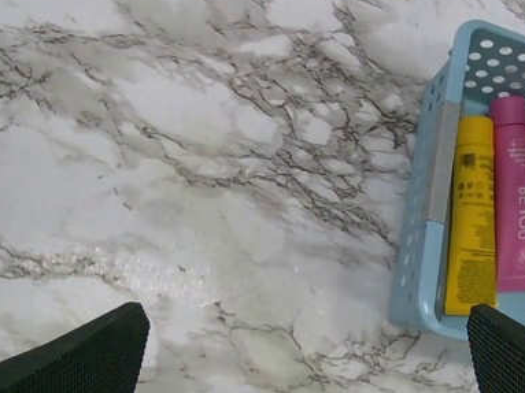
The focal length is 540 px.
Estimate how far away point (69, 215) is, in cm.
34.2
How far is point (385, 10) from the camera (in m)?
0.43
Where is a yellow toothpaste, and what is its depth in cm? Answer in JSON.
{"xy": [470, 282], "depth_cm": 39.6}
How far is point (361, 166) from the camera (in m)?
0.40
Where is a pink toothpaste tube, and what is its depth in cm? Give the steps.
Pixel: (520, 234)
Opposite edges: (514, 96), (522, 290)
Span in the image = sqrt((522 - 514)**2 + (290 - 96)**2) = 194 px
True span ~ 15.0 cm
Depth = focal length * true span / span in the image = 540 * 15.0 / 194 = 41.8 cm
